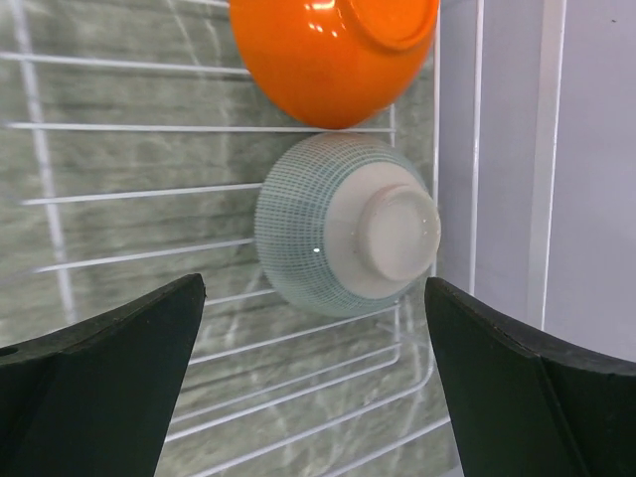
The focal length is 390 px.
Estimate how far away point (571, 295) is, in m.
0.26
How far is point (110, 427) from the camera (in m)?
0.09
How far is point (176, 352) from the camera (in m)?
0.12
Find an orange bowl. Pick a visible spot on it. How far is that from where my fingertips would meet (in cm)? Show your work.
Where the fingertips would meet: pixel (311, 284), depth: about 14.9 cm
Orange bowl: pixel (332, 60), depth: about 18.0 cm
Forward = object depth - fingertip depth = 18.0 - 14.9 = 3.1 cm
Right of the fingertips: about 0.8 cm
Down from the fingertips: about -10.0 cm
Distance = sqrt(forward^2 + right^2 + down^2) = sqrt(3.1^2 + 0.8^2 + (-10.0)^2) = 10.5 cm
